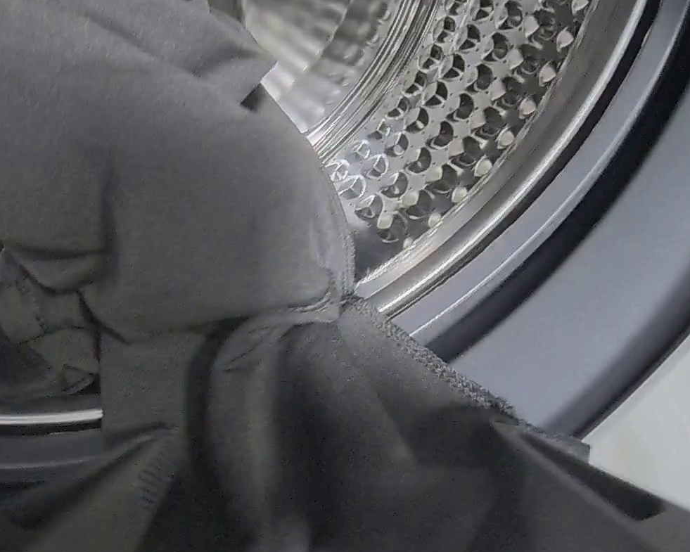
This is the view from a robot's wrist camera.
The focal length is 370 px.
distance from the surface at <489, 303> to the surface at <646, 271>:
2.1 inches.
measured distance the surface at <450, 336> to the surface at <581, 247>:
2.2 inches.
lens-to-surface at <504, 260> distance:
5.0 inches.
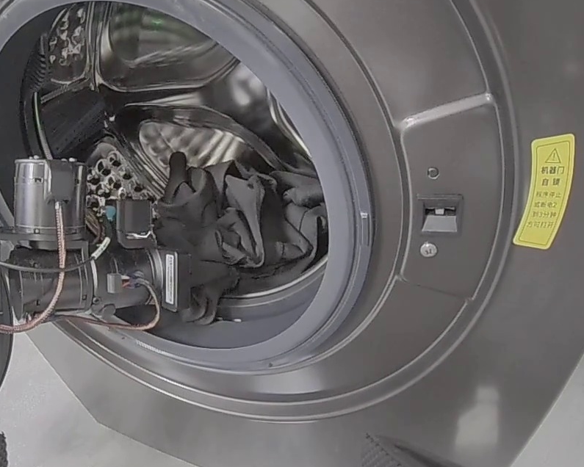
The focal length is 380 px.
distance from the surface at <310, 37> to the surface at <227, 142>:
14.9 inches.
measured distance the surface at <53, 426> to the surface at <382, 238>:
28.7 inches.
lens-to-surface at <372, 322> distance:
9.5 inches.
